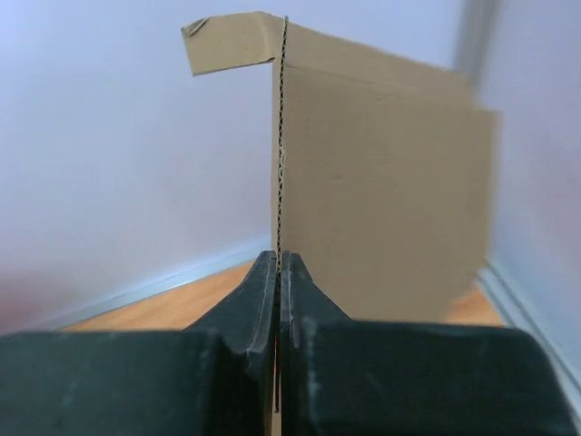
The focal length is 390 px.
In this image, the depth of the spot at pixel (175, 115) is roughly 464mm.
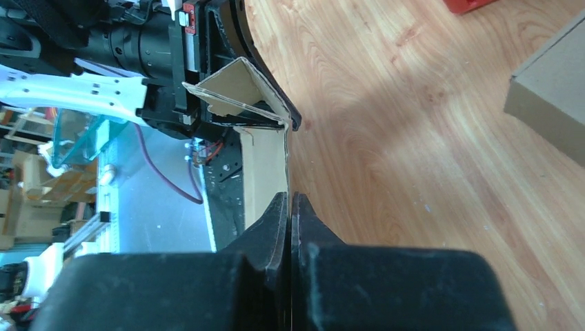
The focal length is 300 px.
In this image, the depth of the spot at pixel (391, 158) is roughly 344mm.
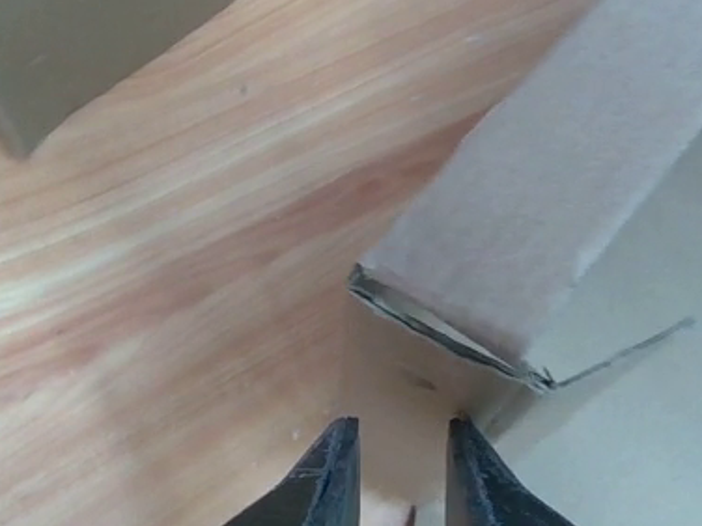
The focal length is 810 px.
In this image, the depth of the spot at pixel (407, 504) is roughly 237mm.
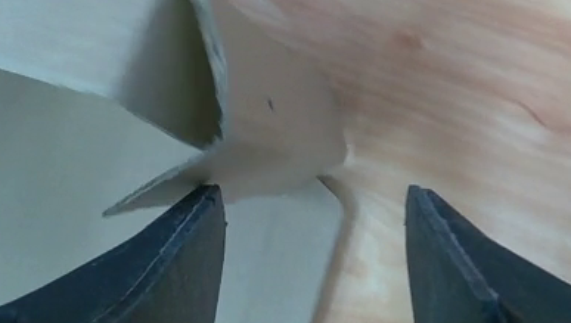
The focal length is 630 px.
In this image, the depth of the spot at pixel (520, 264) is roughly 97mm.
